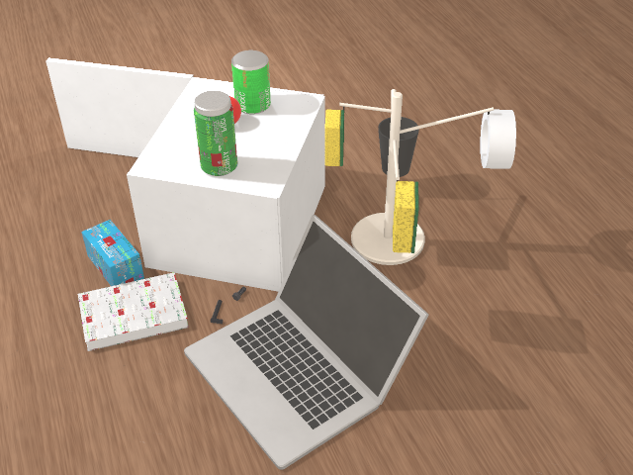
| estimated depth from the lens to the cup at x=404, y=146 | 6.0 ft |
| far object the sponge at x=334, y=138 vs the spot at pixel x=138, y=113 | The spot at pixel x=138, y=113 |
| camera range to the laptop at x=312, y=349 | 5.2 ft |
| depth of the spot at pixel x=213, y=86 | 6.0 ft |
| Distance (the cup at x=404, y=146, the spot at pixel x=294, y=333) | 1.6 ft |
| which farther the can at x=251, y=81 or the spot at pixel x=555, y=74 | The spot at pixel x=555, y=74 |
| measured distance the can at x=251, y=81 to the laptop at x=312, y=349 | 1.8 ft |
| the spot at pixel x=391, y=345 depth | 4.8 ft |
